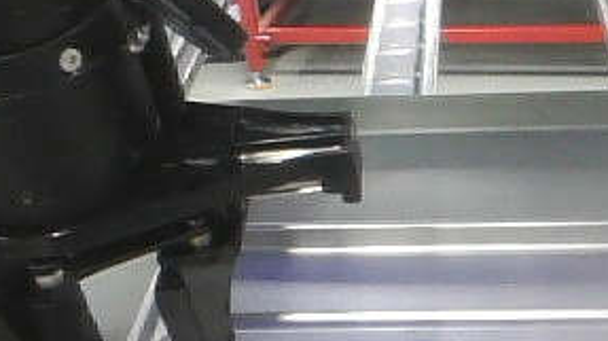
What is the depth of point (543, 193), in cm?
44.9
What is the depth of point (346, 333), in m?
0.372
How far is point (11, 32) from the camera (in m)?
0.240
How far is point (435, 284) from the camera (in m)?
0.394
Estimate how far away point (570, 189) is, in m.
0.451
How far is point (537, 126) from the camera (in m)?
0.496
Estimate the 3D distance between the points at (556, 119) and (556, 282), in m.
0.123
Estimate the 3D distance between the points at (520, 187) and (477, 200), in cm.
2.0
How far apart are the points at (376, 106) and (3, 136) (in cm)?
25.6
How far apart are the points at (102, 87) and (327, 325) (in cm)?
14.1
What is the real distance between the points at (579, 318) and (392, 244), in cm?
8.2
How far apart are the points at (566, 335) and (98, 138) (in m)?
0.178
